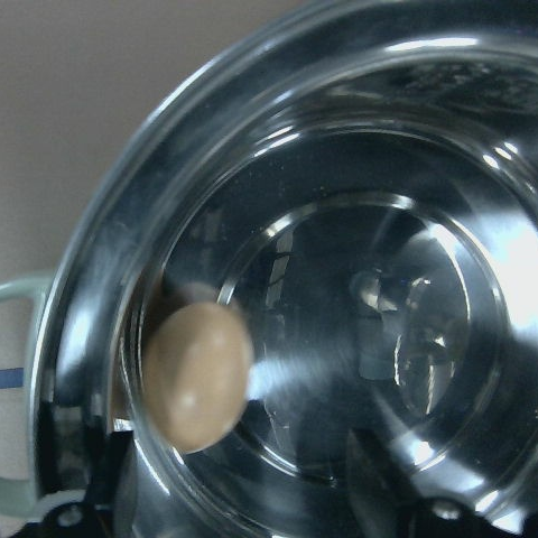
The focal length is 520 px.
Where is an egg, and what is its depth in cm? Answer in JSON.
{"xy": [198, 353], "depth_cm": 19.2}
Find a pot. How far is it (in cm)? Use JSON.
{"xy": [345, 176], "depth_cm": 22.5}
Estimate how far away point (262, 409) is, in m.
0.238
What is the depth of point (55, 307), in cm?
13.5
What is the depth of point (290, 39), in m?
0.129
